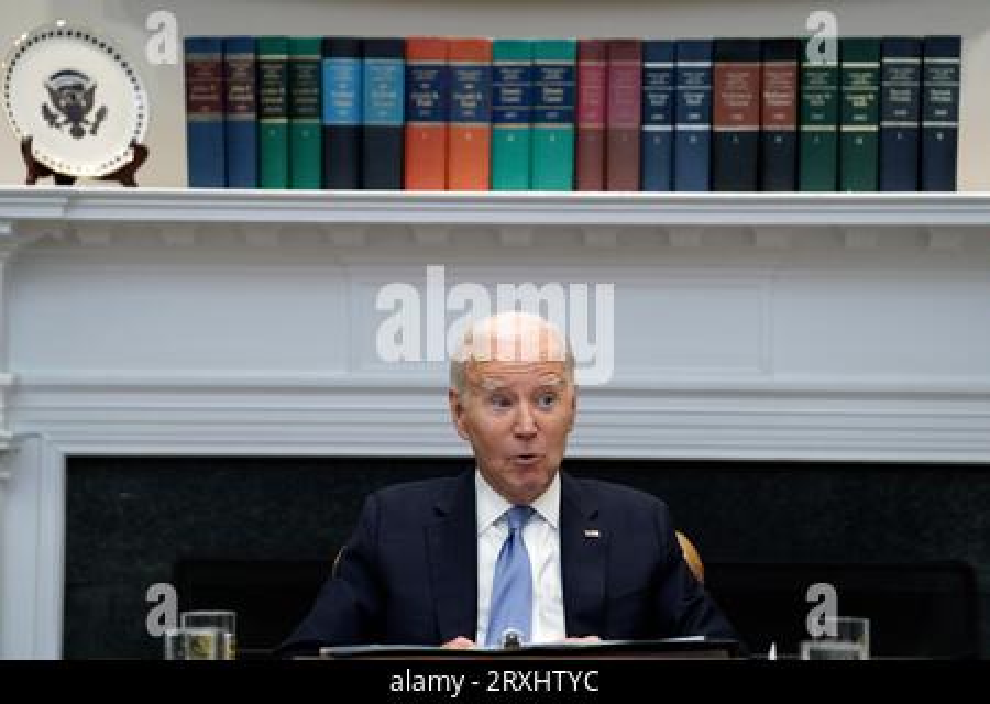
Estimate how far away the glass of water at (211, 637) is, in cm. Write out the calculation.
Endpoints: (180, 625), (236, 625)
Physical size ≈ 6.1 cm
Apparent size = 236 − 180 = 56 px
Focal length ≈ 4080 px
Distance from the camera = focal length × physical size / apparent size = 4080 × 6.1 / 56 = 444.4 cm
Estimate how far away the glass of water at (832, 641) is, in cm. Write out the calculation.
Endpoints: (800, 644), (870, 644)
Physical size ≈ 7.4 cm
Apparent size = 870 − 800 = 70 px
Distance from the camera = focal length × physical size / apparent size = 4080 × 7.4 / 70 = 431.3 cm
